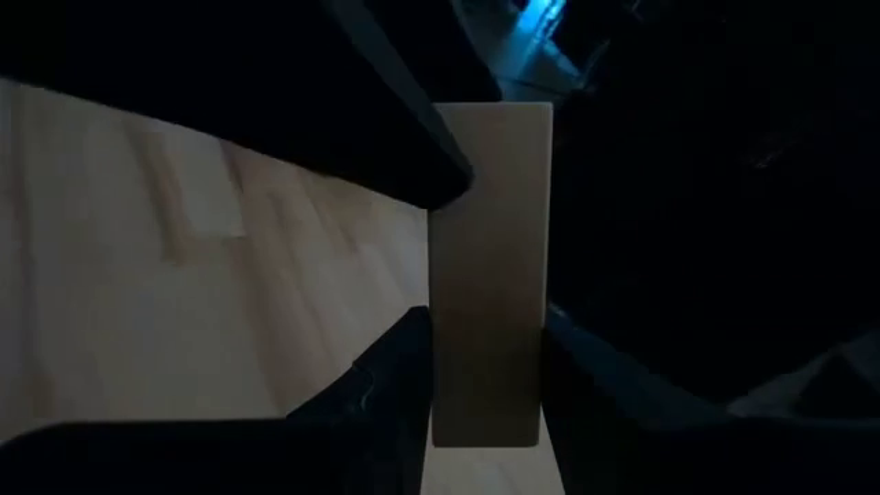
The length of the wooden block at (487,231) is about 73 mm.
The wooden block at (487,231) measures 24 mm across.
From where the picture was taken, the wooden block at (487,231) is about 91 mm away.
